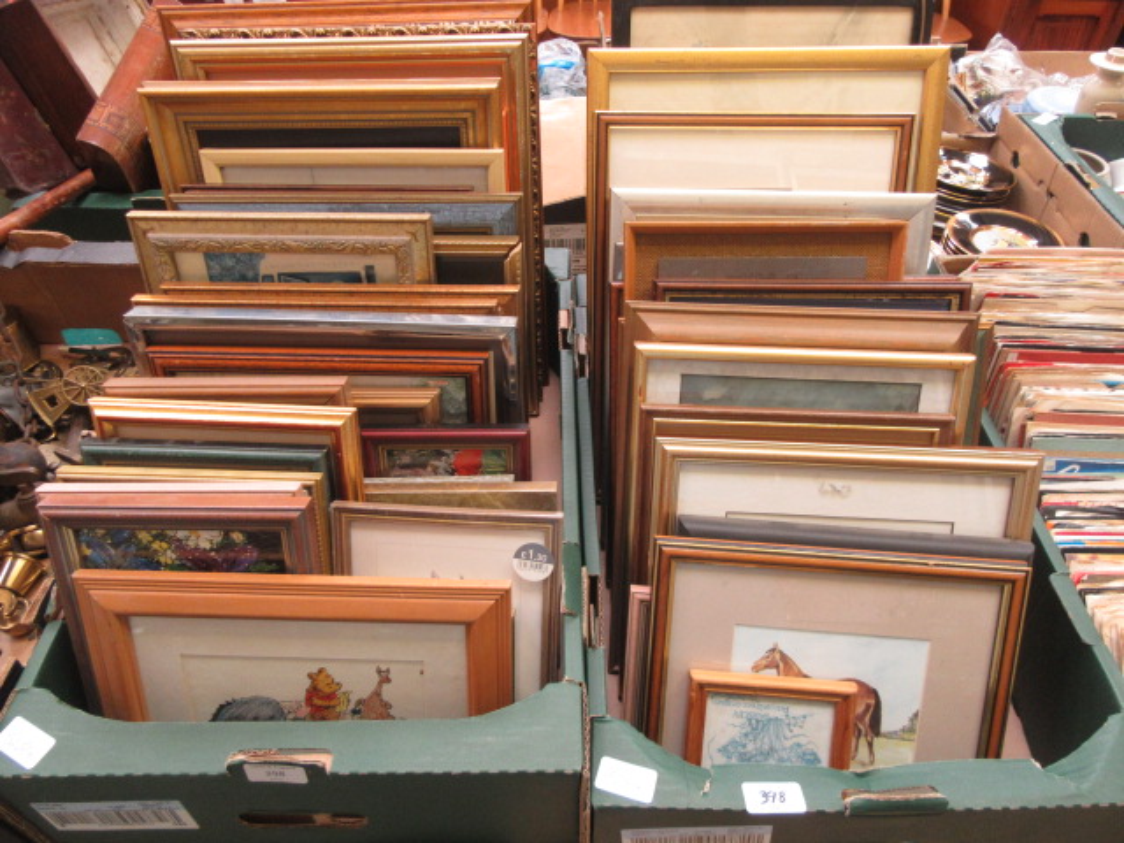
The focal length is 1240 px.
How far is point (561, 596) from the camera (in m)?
0.94
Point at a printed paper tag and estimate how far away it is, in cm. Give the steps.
Location: (116, 815)
Endpoints: (32, 806), (197, 824)
Size in the image = sqrt((197 - 32)^2 + (824 - 806)^2) = 166 px
Physical size ≈ 11.5 cm
Distance from the camera = focal length * physical size / size in the image = 1240 * 11.5 / 166 = 85.9 cm
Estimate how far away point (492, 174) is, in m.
1.09
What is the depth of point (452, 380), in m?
1.02
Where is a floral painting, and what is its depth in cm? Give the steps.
Location: (181, 550)
Endpoints: (78, 547), (283, 554)
Size in the image = sqrt((283 - 78)^2 + (554 - 547)^2) = 205 px
Physical size ≈ 14.6 cm
Distance from the camera = focal length * physical size / size in the image = 1240 * 14.6 / 205 = 88.3 cm
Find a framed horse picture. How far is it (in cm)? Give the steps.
Location: (847, 636)
Endpoints: (654, 612), (1012, 664)
Size in the image = sqrt((1012 - 654)^2 + (664 - 612)^2) = 362 px
Physical size ≈ 26.0 cm
Distance from the camera = focal length * physical size / size in the image = 1240 * 26.0 / 362 = 89.1 cm
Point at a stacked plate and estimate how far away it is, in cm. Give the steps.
Location: (994, 232)
Endpoints: (945, 232), (1056, 234)
Size in the image = sqrt((1056 - 945)^2 + (234 - 232)^2) = 111 px
Physical size ≈ 12.7 cm
Distance from the camera = focal length * physical size / size in the image = 1240 * 12.7 / 111 = 141.9 cm
